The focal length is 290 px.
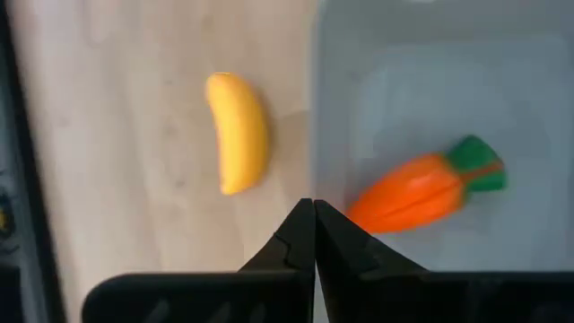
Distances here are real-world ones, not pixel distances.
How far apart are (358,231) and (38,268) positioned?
395 mm

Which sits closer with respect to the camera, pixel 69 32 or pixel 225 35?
pixel 225 35

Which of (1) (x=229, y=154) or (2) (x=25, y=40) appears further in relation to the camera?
(2) (x=25, y=40)

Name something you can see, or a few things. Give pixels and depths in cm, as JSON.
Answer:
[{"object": "curved yellow banana", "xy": [238, 131], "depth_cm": 20.1}]

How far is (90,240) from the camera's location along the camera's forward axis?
0.306 m

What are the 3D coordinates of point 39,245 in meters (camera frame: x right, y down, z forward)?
(-0.280, 0.090, 0.322)

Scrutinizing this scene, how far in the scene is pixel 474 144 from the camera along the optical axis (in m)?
0.159

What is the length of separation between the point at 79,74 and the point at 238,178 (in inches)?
8.80

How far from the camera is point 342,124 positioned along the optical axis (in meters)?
0.203

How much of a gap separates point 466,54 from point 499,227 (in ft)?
0.342

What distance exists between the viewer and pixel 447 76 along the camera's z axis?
175 mm

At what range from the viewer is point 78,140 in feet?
0.993

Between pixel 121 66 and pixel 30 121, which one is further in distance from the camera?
pixel 30 121

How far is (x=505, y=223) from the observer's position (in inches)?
6.64

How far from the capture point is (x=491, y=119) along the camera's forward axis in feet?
0.553

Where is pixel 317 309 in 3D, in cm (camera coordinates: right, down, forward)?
(2.1, 10.8, 21.7)

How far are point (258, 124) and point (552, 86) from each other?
17.3 cm

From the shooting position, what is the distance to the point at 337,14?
0.198 metres
